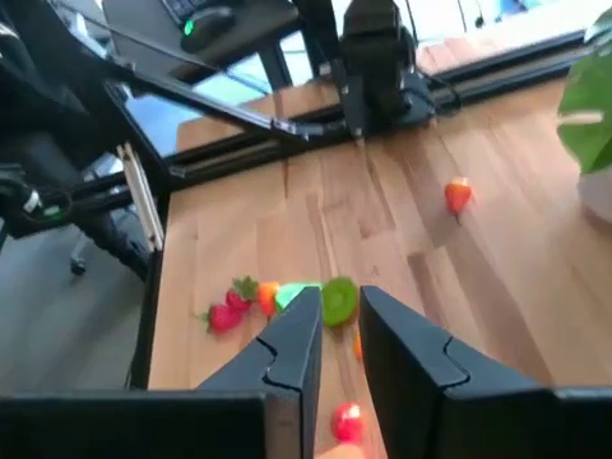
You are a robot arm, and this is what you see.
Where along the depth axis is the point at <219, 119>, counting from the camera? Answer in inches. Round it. 22 in.
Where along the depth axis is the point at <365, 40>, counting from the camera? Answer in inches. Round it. 20 in.
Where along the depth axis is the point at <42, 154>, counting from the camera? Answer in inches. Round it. 49 in.
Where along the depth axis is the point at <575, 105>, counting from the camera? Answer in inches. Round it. 13 in.
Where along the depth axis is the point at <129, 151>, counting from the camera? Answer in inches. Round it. 22 in.
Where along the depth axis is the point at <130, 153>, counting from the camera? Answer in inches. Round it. 22 in.
